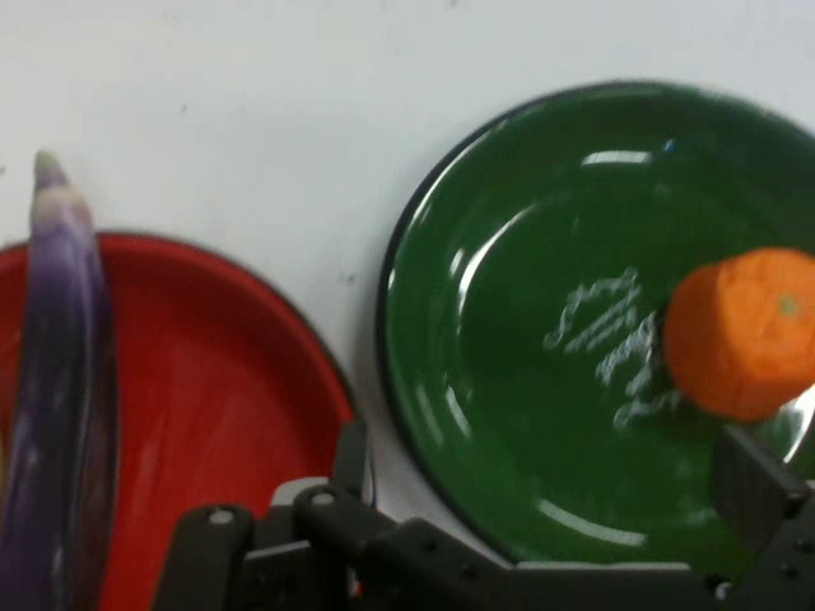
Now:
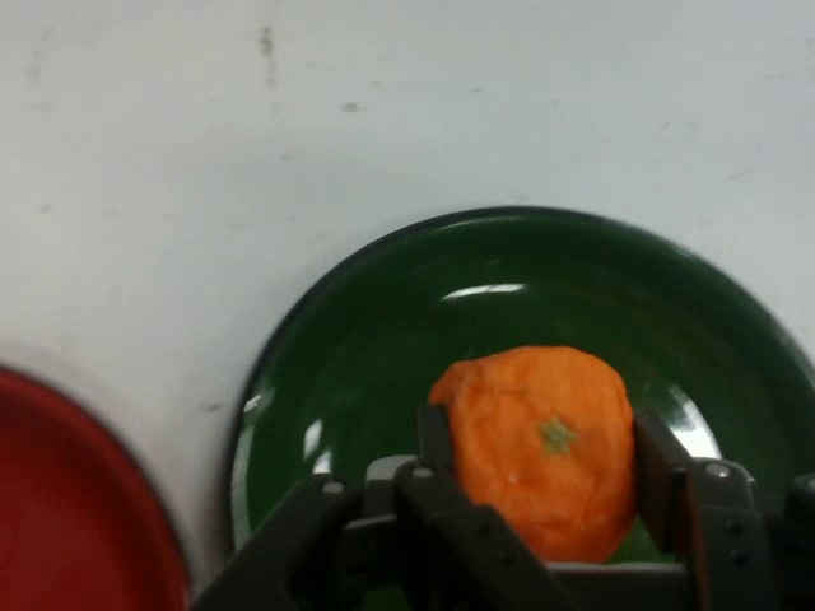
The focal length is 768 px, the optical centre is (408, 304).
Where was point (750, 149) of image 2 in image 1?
out of view
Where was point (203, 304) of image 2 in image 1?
[333, 190]
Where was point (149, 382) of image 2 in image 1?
[294, 258]
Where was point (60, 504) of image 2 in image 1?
[231, 360]
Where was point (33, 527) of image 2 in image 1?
[209, 381]
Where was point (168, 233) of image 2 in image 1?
[295, 128]
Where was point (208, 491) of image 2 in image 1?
[355, 348]
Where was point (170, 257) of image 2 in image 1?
[299, 150]
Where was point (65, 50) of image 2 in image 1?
out of view
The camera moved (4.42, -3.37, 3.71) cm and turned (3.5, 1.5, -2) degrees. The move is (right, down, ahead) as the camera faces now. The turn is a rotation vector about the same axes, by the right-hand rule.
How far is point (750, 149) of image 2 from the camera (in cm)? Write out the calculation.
Match in image 1: out of view, so can't triangulate
Estimated depth ≈ 35.6 cm
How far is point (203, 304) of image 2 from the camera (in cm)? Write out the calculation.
Match in image 1: (333, 190)
Lens distortion: small
Corrected for the turn = (333, 190) rotated by (-3.5, -1.5, 2) degrees = (316, 234)
Disparity in x = 316 − 203 = 113 px
Pixels from centre = 316 − 408 = -92 px
Depth = (focal length × move right − pixels from centre × move ahead) ÷ disparity = (768 × 4.42 − (-92) × 3.71) ÷ 113 = (3394.56 − (-341.32)) ÷ 113 = 3735.88 ÷ 113 = 33.1 cm
